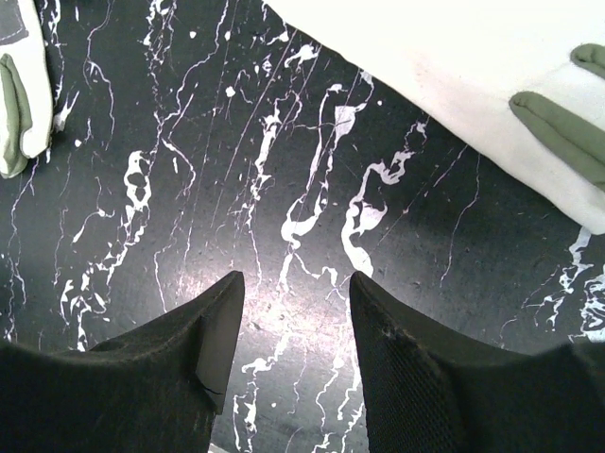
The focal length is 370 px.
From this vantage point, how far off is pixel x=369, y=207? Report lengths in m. 0.228 m
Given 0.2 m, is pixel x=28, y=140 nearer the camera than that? No
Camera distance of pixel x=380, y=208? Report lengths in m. 0.226 m
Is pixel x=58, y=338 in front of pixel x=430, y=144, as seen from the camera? No
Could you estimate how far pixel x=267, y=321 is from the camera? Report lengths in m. 0.256 m
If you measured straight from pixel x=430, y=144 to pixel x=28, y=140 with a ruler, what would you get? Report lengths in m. 0.298 m
